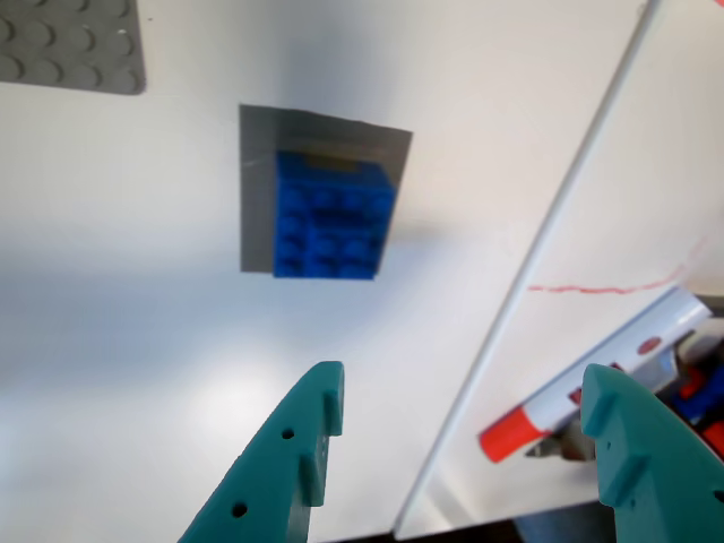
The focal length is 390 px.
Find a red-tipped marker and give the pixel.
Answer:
[556, 399]

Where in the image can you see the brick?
(330, 215)

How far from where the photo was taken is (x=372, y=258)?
10.8cm
